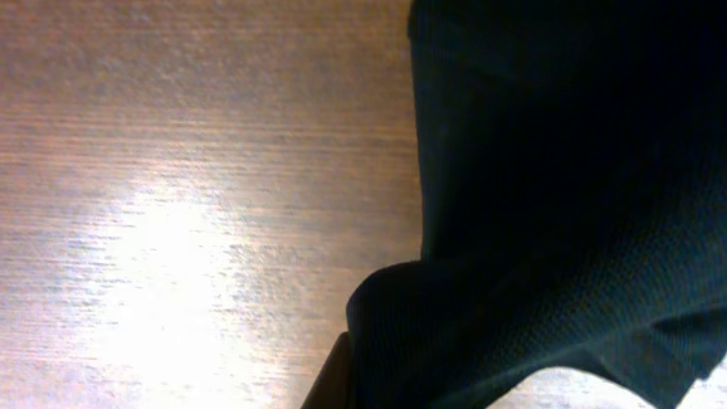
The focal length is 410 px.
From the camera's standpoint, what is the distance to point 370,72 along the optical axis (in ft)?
0.388

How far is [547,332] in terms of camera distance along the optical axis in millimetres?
93

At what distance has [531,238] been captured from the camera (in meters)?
0.119

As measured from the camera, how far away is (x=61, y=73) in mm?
132

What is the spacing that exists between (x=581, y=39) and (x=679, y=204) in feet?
0.159

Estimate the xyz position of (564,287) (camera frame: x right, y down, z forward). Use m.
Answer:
(0.047, 0.019, 0.093)

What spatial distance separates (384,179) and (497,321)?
0.058 metres

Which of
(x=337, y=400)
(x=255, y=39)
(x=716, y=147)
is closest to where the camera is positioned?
(x=337, y=400)

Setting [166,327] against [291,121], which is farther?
[166,327]

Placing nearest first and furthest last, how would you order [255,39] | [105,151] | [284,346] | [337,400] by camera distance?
[337,400] < [255,39] < [105,151] < [284,346]

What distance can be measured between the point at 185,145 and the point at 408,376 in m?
0.105

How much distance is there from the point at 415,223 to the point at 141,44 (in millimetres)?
102

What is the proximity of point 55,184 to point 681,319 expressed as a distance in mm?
222

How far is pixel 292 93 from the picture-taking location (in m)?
0.124

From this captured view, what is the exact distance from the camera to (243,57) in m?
0.122

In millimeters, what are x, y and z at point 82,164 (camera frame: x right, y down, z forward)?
(-100, -14, 146)

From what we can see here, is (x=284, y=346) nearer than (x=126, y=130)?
No

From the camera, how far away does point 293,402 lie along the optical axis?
187mm

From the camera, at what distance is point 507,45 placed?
0.109 metres

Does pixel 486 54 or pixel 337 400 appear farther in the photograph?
pixel 486 54

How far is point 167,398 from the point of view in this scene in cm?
19.8

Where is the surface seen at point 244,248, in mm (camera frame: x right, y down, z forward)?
(-44, 16, 152)

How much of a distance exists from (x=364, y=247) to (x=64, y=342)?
0.509ft
